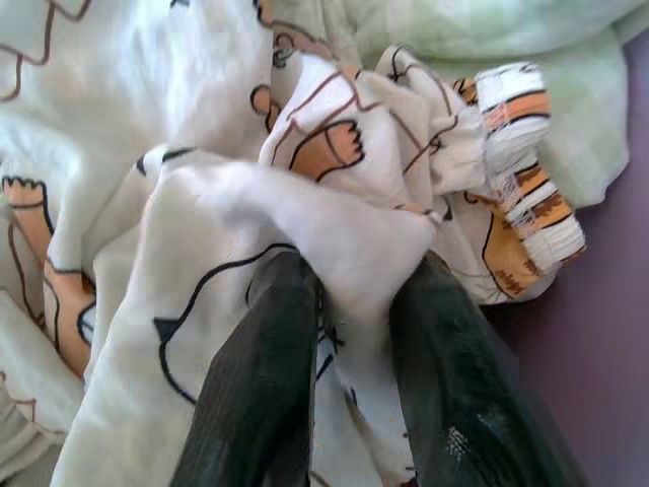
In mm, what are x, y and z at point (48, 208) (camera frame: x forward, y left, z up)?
(103, 70, 8)

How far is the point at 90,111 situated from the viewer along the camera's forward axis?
4.16 inches

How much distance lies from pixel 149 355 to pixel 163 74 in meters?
0.07

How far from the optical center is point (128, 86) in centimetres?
10.4

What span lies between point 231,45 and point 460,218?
8.4 cm

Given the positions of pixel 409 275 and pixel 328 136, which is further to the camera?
pixel 328 136

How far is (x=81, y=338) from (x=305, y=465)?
0.07m

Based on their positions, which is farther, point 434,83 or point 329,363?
point 434,83

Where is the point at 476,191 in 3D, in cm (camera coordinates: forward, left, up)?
(12.3, -4.6, 1.4)

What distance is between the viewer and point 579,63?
122 mm

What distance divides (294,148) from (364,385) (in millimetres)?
56

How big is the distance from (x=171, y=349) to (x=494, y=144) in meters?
0.10

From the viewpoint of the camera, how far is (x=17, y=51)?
96 millimetres

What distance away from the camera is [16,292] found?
0.345ft

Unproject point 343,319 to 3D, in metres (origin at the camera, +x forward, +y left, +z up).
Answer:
(0.079, -0.004, -0.016)

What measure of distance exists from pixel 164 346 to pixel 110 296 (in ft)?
0.07

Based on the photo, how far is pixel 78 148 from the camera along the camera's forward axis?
101 mm

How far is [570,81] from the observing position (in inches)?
4.83

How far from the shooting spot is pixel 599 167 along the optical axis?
130 millimetres

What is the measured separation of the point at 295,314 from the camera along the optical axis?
66 millimetres
